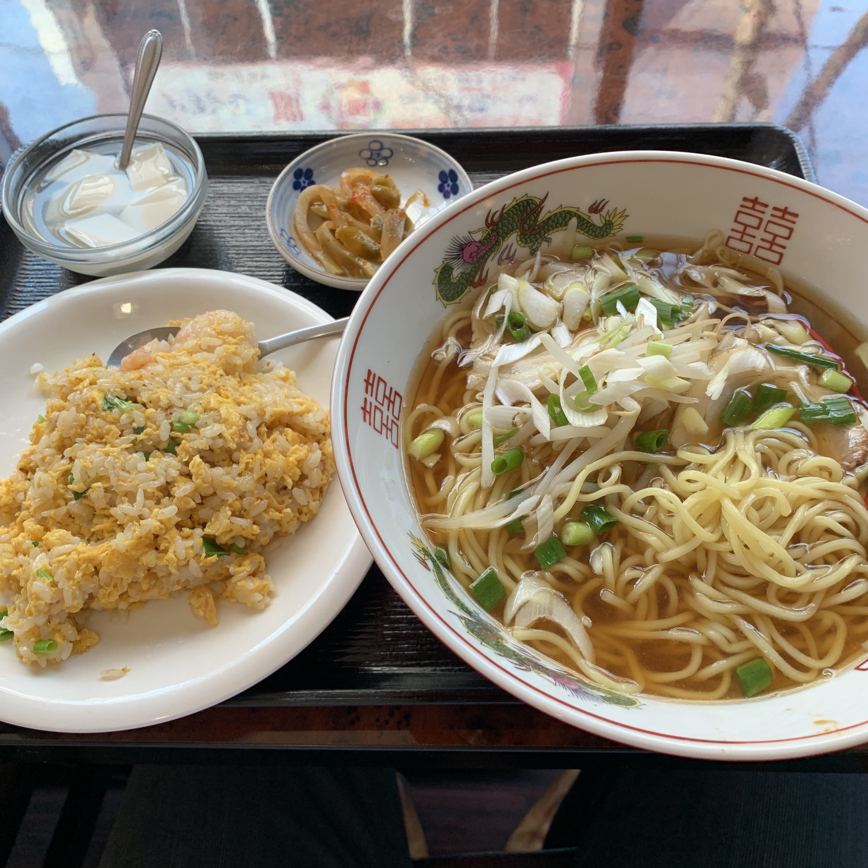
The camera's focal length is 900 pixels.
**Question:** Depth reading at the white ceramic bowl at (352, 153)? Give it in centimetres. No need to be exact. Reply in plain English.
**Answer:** The distance between the lens and the white ceramic bowl at (352, 153) is 46 centimeters.

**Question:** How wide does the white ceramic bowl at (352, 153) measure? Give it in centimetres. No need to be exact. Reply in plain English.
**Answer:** Width-wise, the white ceramic bowl at (352, 153) comes in at 10 centimeters.

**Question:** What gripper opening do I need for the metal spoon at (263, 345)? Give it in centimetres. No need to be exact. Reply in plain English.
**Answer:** A grasp on the metal spoon at (263, 345) requires a jaw opening of about 4 centimeters.

